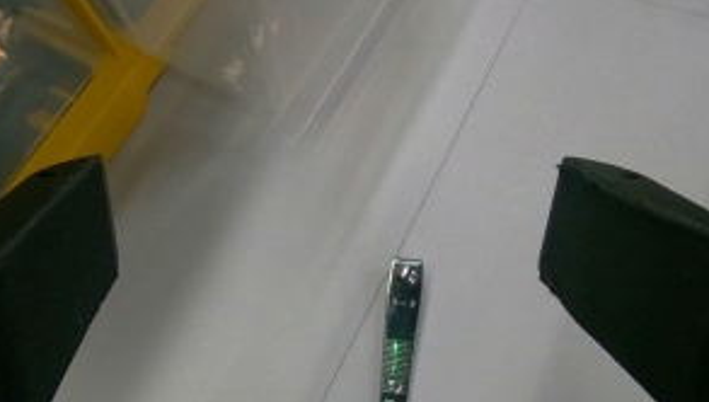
Q: Guess how far the spot at pixel (647,15) is from the lens. In m, please.
A: Around 0.244 metres.
Q: Is the nail clipper at (400,340) nearer to the point the photo was taken from than the spot at pixel (702,54)?
A: Yes.
Q: So is the white worktop at (630,85) further from the camera than 0.13 metres, would you say?
A: Yes.
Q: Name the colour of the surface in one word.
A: White
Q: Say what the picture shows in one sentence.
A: A gripper's two dark fingers are open above a white surface with a metal nail clipper on it, near a clear and yellow plastic object.
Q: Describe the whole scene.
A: A shiny metal nail clipper with a green patterned section lies on a white surface marked with thin dark lines, between two dark gripper fingers. At the upper left is part of a clear plastic object with a yellow frame or edge.
Q: The spot at pixel (173,177) — depth? In m, please.
A: Around 0.226 metres.
